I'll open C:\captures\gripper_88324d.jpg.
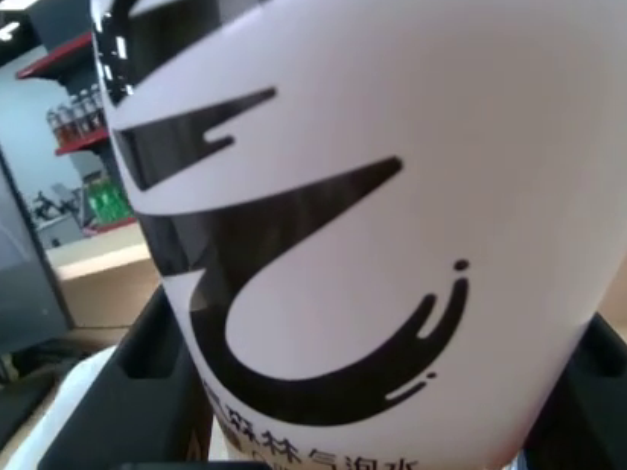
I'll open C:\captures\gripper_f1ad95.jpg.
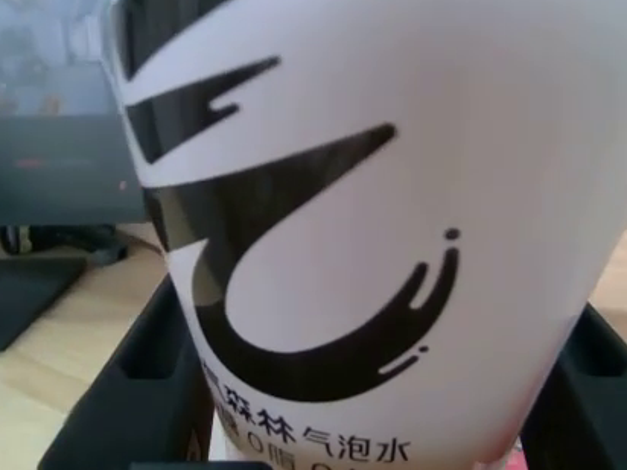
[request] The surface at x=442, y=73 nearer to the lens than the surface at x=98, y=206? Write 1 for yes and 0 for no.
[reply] 1
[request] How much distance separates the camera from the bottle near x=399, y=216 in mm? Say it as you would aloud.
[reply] fifty-two millimetres
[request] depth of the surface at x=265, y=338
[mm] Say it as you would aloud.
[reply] sixty-three millimetres
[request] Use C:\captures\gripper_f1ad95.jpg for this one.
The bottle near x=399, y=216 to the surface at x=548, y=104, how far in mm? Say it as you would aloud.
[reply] eighteen millimetres
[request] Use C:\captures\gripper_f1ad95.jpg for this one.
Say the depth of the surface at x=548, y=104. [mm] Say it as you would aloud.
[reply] forty-seven millimetres
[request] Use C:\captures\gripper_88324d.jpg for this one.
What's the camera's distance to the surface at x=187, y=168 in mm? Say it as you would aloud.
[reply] fifty-six millimetres
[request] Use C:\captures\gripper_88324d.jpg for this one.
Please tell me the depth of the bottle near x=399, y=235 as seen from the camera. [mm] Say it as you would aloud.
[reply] fifty-four millimetres
